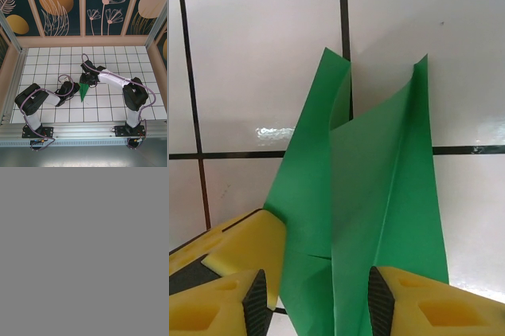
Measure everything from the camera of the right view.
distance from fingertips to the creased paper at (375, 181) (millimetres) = 58
